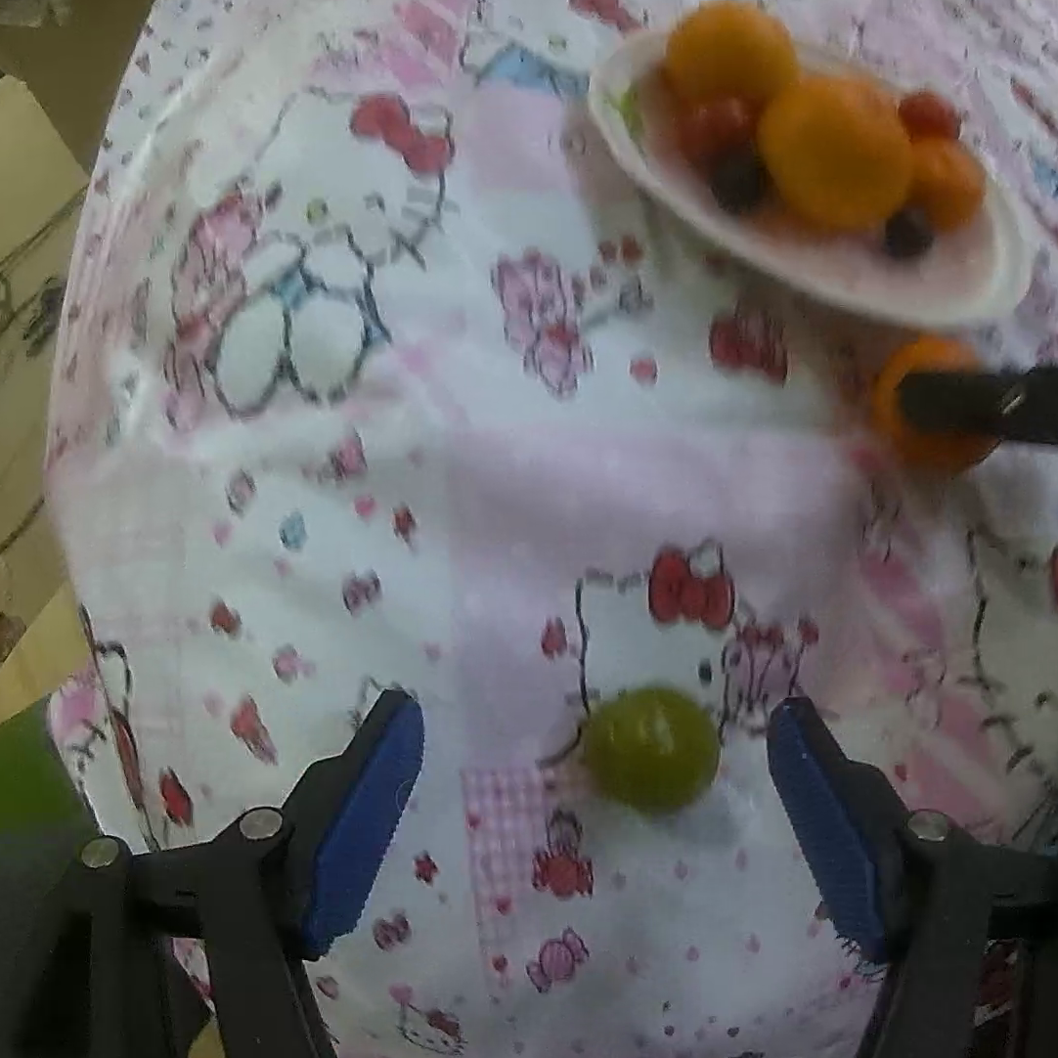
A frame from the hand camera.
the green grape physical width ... 3.0 centimeters.
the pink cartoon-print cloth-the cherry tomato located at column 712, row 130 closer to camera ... The pink cartoon-print cloth.
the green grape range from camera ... 12.6 centimeters.
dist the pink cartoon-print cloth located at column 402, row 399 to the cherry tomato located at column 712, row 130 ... 15.5 centimeters.
